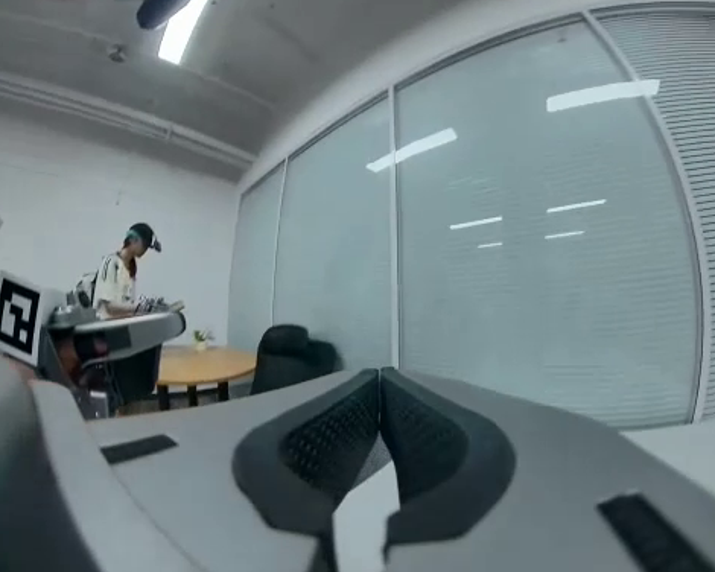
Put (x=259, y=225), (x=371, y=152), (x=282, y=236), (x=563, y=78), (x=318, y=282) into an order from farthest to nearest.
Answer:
1. (x=259, y=225)
2. (x=282, y=236)
3. (x=318, y=282)
4. (x=371, y=152)
5. (x=563, y=78)

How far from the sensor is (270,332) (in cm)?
126.1

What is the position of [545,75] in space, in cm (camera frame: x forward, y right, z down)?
(51.0, 74.1, -82.4)

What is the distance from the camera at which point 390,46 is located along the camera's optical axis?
1.06 m

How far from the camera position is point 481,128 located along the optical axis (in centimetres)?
72.2

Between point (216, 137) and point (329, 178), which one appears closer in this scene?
point (329, 178)

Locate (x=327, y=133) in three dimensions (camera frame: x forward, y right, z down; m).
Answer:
(1.422, -0.230, -1.077)

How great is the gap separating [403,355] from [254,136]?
3089 millimetres

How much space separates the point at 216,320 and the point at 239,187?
1579mm

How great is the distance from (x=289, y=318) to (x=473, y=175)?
4.442ft

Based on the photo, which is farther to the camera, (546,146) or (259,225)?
(259,225)

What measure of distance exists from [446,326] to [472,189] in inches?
21.03

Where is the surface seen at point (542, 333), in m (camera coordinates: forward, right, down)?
(0.598, 0.576, 0.168)

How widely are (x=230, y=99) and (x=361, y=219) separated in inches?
103.49

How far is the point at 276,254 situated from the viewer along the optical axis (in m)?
1.72

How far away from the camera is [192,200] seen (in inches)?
87.58

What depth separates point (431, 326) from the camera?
34.07 inches

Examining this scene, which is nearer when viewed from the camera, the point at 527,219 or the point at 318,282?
the point at 527,219

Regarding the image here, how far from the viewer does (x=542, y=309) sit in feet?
1.97

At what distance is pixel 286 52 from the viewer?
163.5cm

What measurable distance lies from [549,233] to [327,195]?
46.56 inches

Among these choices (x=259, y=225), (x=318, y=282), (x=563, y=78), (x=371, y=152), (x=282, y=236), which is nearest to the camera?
(x=563, y=78)

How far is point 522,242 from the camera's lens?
0.65 m
